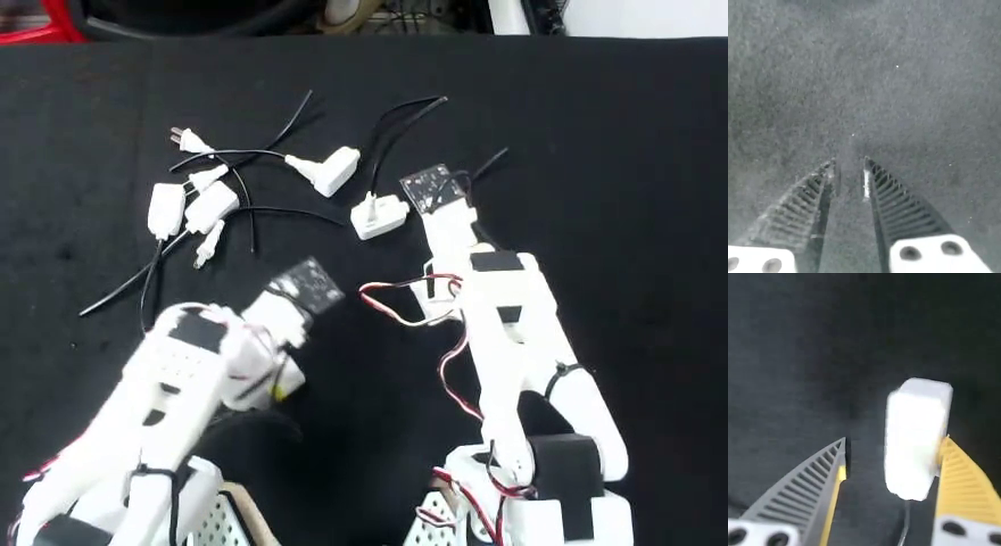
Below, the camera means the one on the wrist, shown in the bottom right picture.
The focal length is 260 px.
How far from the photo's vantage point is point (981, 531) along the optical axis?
71mm

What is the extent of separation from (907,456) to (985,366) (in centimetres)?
5.7

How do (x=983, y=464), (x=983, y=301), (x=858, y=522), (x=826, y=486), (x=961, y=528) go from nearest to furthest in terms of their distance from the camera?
(x=961, y=528) → (x=826, y=486) → (x=983, y=301) → (x=983, y=464) → (x=858, y=522)

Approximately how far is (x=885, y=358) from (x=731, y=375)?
0.09 metres

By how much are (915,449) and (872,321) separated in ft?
0.21

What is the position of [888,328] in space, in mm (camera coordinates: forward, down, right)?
(125, -39, 11)

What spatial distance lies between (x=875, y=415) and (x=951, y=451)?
0.04 metres

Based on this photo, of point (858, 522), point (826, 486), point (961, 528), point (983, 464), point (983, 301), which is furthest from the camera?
point (858, 522)

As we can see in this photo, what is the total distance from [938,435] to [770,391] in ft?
0.30

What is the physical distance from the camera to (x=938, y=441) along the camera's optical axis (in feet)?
0.38

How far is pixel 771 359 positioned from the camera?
13.6 centimetres

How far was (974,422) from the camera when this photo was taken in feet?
0.44

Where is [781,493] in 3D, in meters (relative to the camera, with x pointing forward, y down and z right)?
(0.091, 0.029, -0.029)

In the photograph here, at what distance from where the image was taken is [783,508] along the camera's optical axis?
0.278ft

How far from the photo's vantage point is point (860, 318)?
0.410 ft

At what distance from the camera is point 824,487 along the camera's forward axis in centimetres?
9.5

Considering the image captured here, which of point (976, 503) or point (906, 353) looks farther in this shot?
point (906, 353)

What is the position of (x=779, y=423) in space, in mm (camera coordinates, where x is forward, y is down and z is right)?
(147, 8, -48)

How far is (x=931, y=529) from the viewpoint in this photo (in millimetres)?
155

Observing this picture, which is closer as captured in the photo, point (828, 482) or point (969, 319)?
point (828, 482)

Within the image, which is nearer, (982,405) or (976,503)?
(976,503)

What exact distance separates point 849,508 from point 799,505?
78 mm

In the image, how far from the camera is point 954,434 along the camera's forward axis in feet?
0.45
